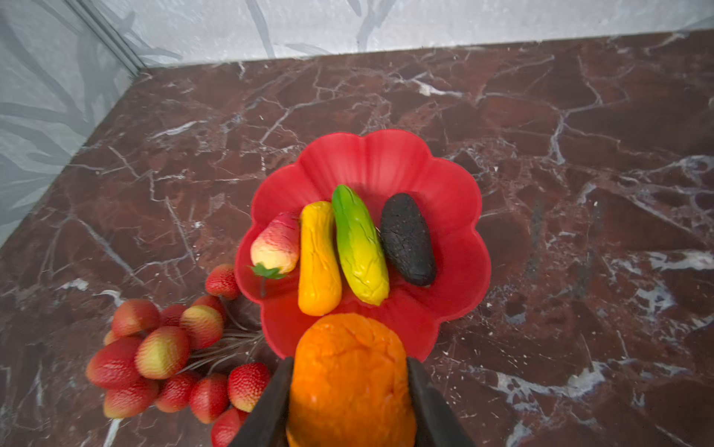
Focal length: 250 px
<question>If I'm looking into the lens and want the dark avocado @ (405, 236) moved next to the marble @ (576, 126), do I move it to my left or right?</question>
<answer>Left.</answer>
<question>Suppose wrapping paper unrolled sideways across the frame reached the dark avocado @ (405, 236) first and the marble @ (576, 126) second. Which edge, right or left, did it start at?</question>
<answer>Left.</answer>
<question>If the picture were mirrored top-to-bottom, would the marble @ (576, 126) then sit nearer the bottom edge than the dark avocado @ (405, 236)?</question>
<answer>Yes.</answer>
